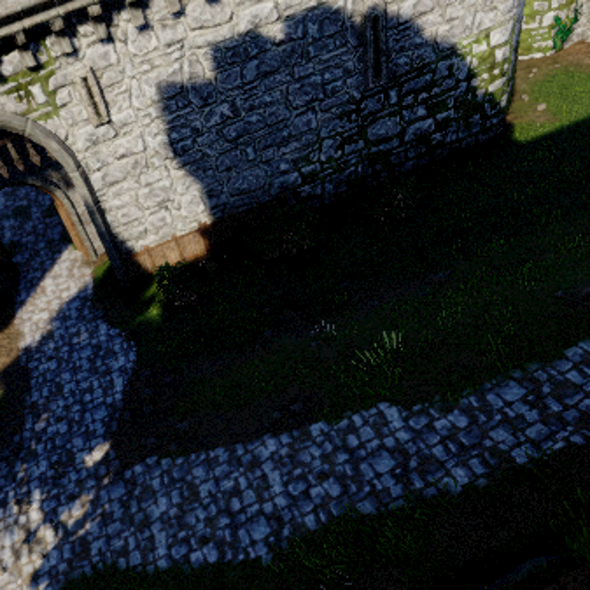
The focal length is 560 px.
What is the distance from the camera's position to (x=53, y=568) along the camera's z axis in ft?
36.6

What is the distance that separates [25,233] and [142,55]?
1070cm

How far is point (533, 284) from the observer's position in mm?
13989

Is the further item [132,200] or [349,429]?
[132,200]

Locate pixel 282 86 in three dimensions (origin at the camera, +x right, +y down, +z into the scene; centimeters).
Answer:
(-53, -607, 1806)

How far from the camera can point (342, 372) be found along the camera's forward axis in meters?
13.3

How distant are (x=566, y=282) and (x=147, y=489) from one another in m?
10.6

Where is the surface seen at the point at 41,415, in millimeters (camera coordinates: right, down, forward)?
(-7253, 3451, 14819)

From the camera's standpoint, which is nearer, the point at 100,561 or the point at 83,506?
the point at 100,561

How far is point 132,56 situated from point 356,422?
11373mm

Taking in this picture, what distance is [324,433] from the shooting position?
39.5 ft

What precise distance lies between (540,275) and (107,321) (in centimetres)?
1236

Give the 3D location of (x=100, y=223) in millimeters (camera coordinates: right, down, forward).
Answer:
(-6146, -2171, 17374)

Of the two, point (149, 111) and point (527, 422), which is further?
point (149, 111)

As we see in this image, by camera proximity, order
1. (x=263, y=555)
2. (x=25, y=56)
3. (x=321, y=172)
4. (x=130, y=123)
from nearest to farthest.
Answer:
(x=263, y=555) < (x=25, y=56) < (x=130, y=123) < (x=321, y=172)

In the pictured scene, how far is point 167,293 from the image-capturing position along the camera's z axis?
58.2 ft

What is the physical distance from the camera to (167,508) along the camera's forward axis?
11.7 meters

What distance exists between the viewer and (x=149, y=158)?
17298mm

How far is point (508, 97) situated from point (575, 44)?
6.40 m

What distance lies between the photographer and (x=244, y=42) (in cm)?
1690

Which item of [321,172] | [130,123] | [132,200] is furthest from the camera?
[321,172]

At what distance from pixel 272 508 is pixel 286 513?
337 mm

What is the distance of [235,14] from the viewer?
646 inches
